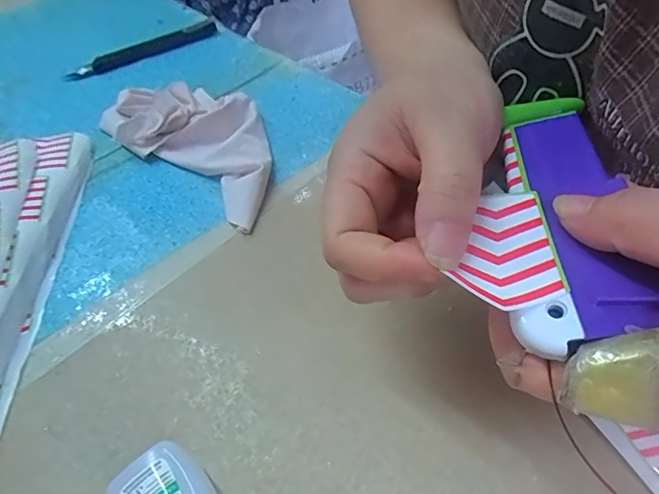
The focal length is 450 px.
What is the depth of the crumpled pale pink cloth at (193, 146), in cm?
33.0
